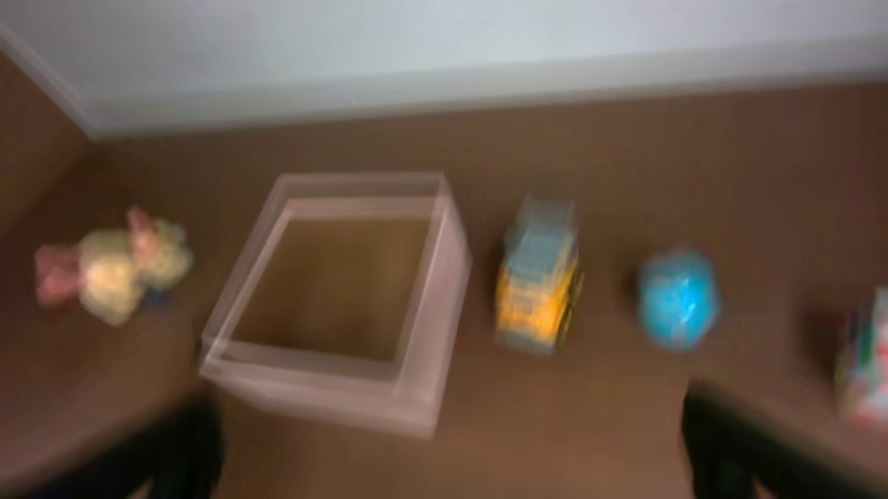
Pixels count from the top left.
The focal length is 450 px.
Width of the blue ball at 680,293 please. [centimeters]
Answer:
About 6.1 cm.
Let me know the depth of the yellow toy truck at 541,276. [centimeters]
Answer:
About 38.6 cm.
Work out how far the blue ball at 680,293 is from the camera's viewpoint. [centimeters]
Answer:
About 35.8 cm.
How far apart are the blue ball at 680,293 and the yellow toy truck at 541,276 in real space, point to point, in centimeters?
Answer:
About 10.9 cm.
